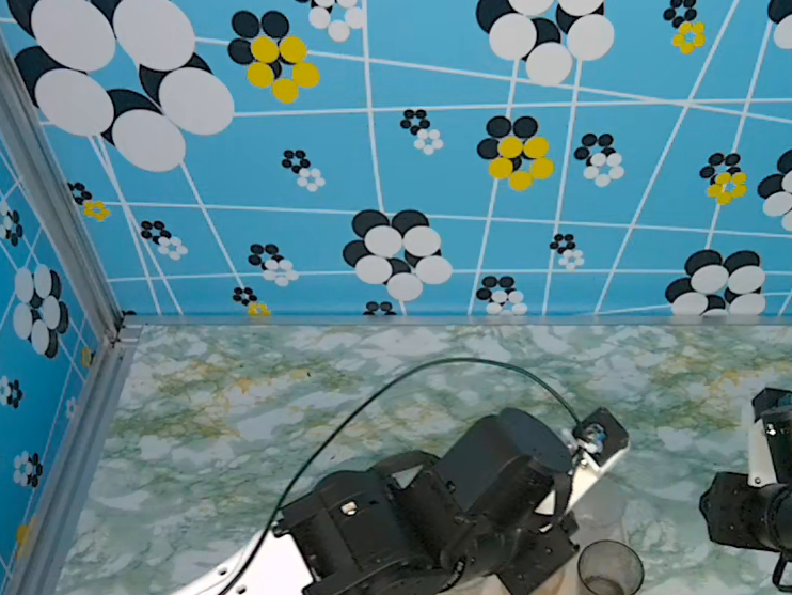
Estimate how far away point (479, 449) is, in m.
0.464
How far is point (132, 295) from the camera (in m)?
1.232
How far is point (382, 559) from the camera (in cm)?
43.3
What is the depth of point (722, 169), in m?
1.068
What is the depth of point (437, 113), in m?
1.014
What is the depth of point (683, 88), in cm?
97.6
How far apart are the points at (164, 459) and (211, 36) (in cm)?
54.2
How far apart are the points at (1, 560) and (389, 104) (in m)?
0.757
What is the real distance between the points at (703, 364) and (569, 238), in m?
0.276
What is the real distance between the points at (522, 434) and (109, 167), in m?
0.829
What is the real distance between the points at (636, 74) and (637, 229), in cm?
23.9
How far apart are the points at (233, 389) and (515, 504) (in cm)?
75.7
